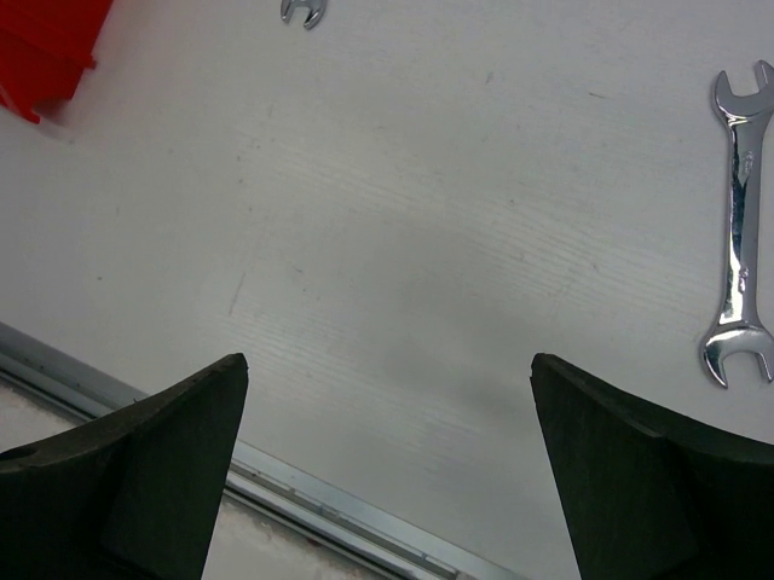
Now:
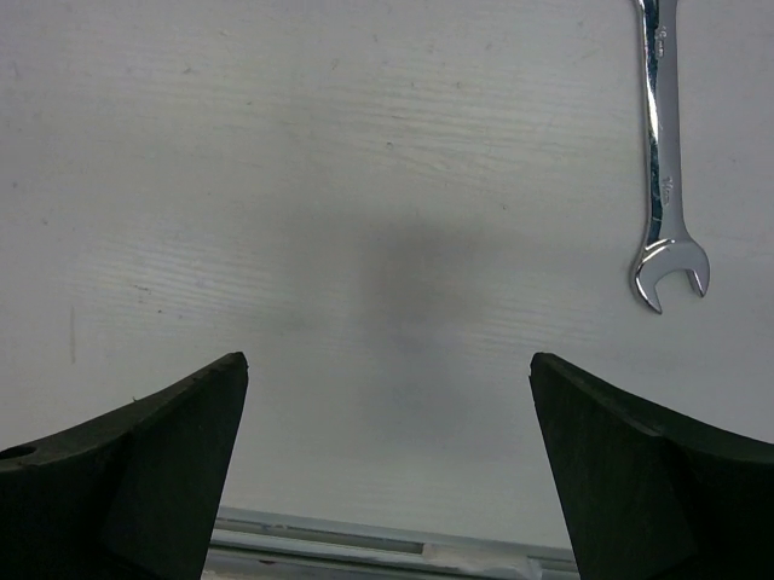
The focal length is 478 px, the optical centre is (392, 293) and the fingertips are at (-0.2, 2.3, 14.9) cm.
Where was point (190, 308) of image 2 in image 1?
[327, 293]
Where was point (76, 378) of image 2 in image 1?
[227, 328]
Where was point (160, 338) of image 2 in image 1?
[297, 312]
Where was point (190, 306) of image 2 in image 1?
[328, 291]
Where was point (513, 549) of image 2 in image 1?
out of view
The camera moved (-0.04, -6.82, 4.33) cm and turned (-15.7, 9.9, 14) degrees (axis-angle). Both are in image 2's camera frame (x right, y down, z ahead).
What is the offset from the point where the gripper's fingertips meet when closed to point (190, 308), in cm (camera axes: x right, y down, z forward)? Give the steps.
In image 1: (327, 293)
Lens distortion: small
With the camera's turn undone = (327, 293) rotated by (15.7, -9.9, -14) degrees = (222, 185)
Parallax in y = 185 − 308 = -123 px
Pixels from centre = 185 − 293 = -108 px
Depth = (focal length × move down − pixels from centre × move ahead) ÷ parallax = (478 × (-6.82) − (-108) × 4.33) ÷ (-123) = (-3259.96 − (-467.64)) ÷ (-123) = -2792.32 ÷ (-123) = 22.7 cm
Right of the camera = (x − centre x) × depth ÷ focal length = (190 − 392) × 22.7 ÷ 478 = -9.6 cm
Down from the camera = (y − centre y) × depth ÷ focal length = (308 − 293) × 22.7 ÷ 478 = 0.7 cm
From the fingertips = (right, down, depth) − fingertips = (-9.6, 0.7, 22.7) − (-0.2, 2.3, 14.9) = (-9.4, -1.6, 7.8) cm
If I closed now, would that point be between the fingertips? no
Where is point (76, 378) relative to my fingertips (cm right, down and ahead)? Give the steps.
In image 1: (227, 328)
Lens distortion: small
With the camera's turn undone = (227, 328) rotated by (15.7, -9.9, -14) degrees = (125, 248)
Parallax in y = 248 − 378 = -130 px
Pixels from centre = 248 − 293 = -45 px
Depth = (focal length × move down − pixels from centre × move ahead) ÷ parallax = (478 × (-6.82) − (-45) × 4.33) ÷ (-130) = (-3259.96 − (-194.85)) ÷ (-130) = -3065.11 ÷ (-130) = 23.6 cm
Right of the camera ≈ -15.9 cm
Down from the camera ≈ 4.3 cm
From the fingertips = (right, down, depth) − fingertips = (-15.9, 4.3, 23.6) − (-0.2, 2.3, 14.9) = (-15.7, 2.0, 8.7) cm
If I closed now, would that point be between the fingertips? no
